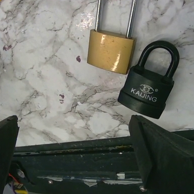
(1) Are the gripper fingertips closer than 76 millimetres to the brass long-shackle padlock located at (112, 50)?
Solution: no
(2) Are the gripper fingertips closer than 83 millimetres to the black padlock located at (147, 91)?
Solution: no
